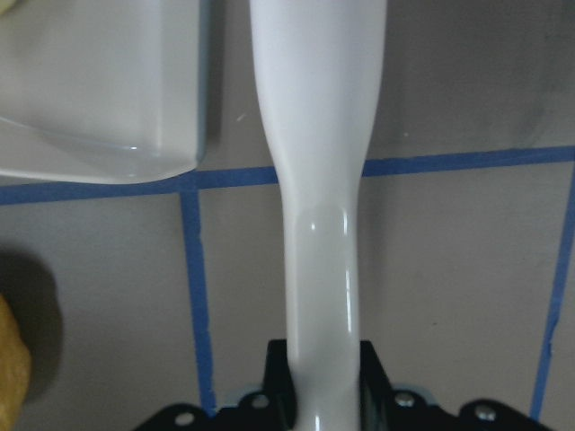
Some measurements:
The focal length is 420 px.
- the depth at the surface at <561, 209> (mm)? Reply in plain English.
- The surface at <561, 209> appears at a camera distance of 272 millimetres.
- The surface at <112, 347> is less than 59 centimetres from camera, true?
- yes
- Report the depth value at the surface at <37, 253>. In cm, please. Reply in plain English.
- The camera is separated from the surface at <37, 253> by 22.1 centimetres.
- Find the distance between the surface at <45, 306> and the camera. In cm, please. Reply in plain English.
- From where the picture was taken, the surface at <45, 306> is about 23.0 centimetres away.
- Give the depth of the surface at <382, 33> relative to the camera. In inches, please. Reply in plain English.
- From the viewpoint of this photo, the surface at <382, 33> is 4.3 inches away.
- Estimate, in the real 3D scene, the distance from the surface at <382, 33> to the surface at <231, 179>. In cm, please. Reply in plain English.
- The direct distance between the surface at <382, 33> and the surface at <231, 179> works out to 13.5 centimetres.
